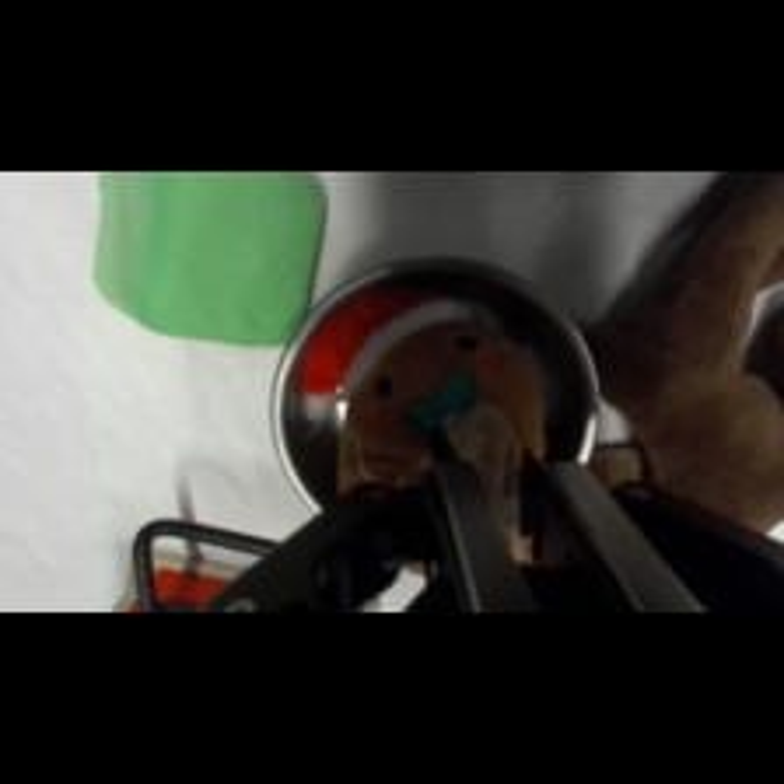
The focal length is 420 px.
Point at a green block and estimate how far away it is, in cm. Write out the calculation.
Pixel: (225, 257)
Edge pixels: (96, 259), (316, 259)
Size in the image = 316 - 96 = 220 px
Real size ≈ 9.2 cm
Distance from the camera = focal length * real size / size in the image = 420 * 9.2 / 220 = 17.6 cm
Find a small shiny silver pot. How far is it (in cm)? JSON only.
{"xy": [309, 456], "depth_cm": 18.4}
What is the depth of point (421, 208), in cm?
19.0
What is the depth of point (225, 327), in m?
0.18
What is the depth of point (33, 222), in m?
0.20
